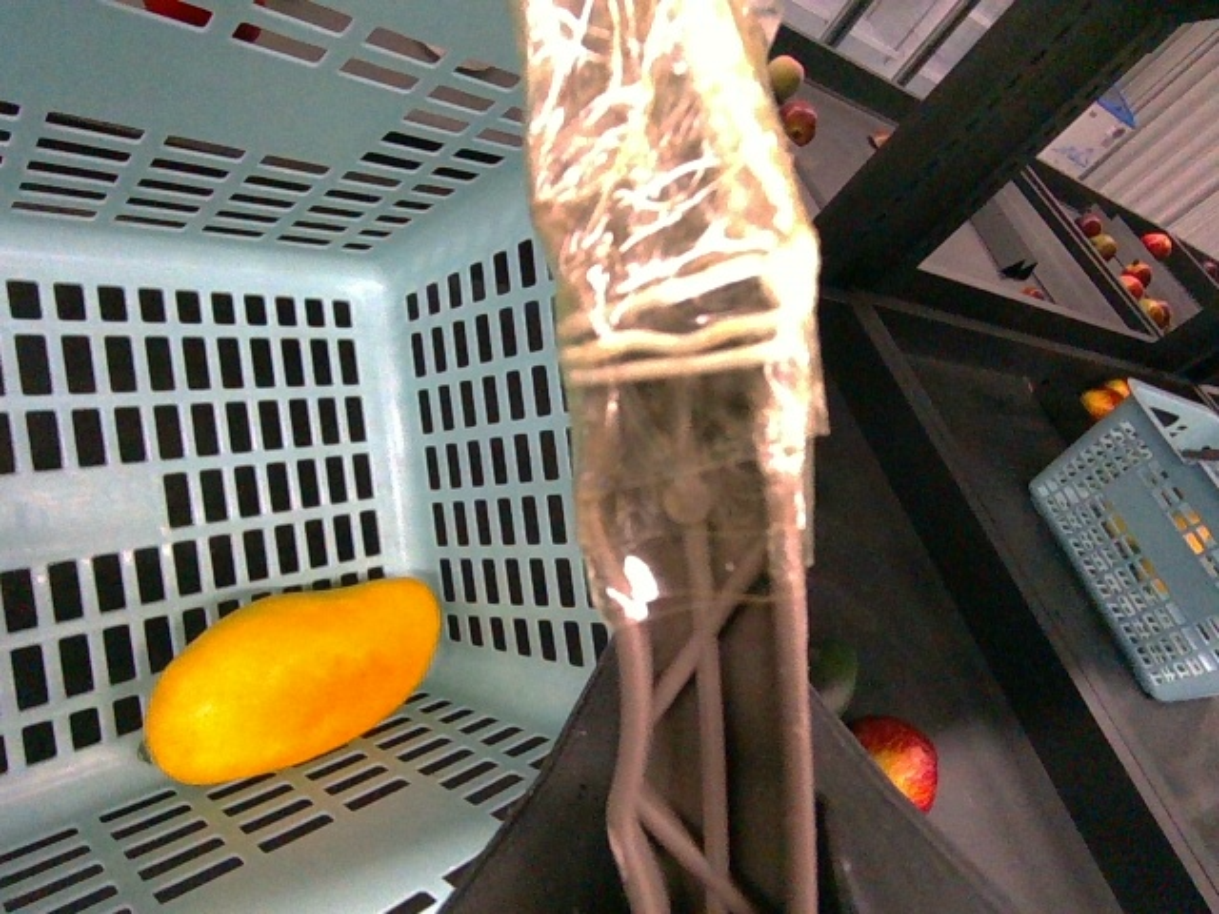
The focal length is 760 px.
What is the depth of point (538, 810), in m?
0.065
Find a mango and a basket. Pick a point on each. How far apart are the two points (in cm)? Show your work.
Mango: at (290, 680), depth: about 25.9 cm
Basket: at (191, 381), depth: about 29.6 cm
Offset in the image plane: about 12.0 cm
Depth offset = 29.6 - 25.9 = 3.7 cm
Distance = sqrt(offset in the image plane^2 + depth offset^2) = sqrt(12.0^2 + 3.7^2) = 12.6 cm
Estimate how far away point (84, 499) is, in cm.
27.5
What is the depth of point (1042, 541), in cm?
109.3
